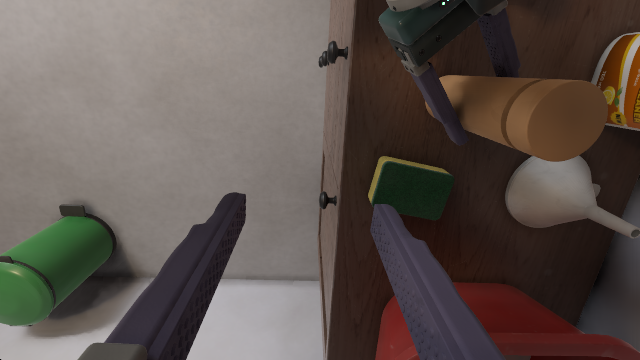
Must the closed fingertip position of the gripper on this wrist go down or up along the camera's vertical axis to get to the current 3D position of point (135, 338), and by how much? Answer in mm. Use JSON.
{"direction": "down", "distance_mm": 19}

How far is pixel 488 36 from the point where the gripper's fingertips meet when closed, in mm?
222

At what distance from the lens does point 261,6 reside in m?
1.045

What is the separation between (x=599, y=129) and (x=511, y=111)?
5.3 centimetres

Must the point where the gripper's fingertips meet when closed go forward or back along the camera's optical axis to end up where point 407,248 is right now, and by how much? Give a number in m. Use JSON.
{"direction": "back", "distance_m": 0.044}

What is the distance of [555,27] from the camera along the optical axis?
36.0 cm

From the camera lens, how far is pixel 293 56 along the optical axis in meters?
1.102

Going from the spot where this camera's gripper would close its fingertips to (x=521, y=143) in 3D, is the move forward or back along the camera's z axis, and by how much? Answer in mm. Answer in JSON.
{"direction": "forward", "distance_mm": 43}

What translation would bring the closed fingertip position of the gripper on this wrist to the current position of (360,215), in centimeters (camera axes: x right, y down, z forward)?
(6.3, 3.3, 26.6)

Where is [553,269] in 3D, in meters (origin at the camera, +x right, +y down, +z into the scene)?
(0.364, 0.139, 0.476)

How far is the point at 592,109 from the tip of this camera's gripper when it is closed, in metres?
0.193

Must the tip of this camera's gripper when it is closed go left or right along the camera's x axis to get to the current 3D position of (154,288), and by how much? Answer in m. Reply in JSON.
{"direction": "left", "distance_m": 0.042}

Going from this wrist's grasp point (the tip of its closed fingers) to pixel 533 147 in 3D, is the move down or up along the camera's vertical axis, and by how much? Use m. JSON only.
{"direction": "up", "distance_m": 0.039}

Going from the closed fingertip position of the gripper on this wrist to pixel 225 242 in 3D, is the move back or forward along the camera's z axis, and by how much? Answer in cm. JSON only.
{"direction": "back", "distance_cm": 4.5}

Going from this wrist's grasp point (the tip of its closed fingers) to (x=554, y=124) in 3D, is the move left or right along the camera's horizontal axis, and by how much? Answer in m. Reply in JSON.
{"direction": "right", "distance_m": 0.158}

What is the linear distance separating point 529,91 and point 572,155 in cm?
5.2

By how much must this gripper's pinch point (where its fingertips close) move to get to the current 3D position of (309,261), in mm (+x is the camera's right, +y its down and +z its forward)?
(-42, 354, 1224)

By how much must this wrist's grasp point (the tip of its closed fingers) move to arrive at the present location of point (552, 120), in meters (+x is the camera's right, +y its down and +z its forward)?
(0.156, -0.056, 0.030)

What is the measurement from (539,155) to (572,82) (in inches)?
1.88

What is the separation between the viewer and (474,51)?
0.366 meters
